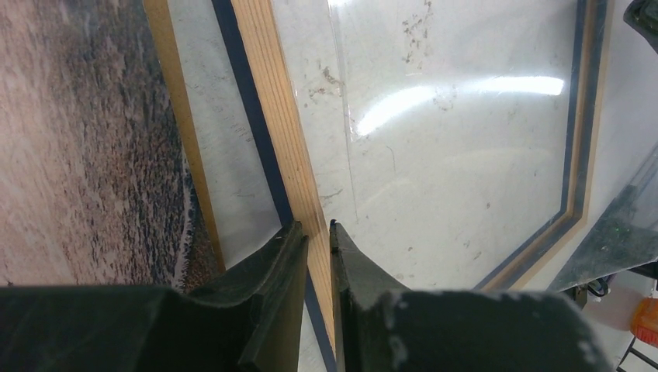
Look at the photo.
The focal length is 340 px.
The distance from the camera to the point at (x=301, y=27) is 5.9 in.
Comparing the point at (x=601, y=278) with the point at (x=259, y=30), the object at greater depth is the point at (x=601, y=278).
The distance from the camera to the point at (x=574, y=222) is 14.6 in.
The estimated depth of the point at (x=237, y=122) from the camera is 5.7 in.
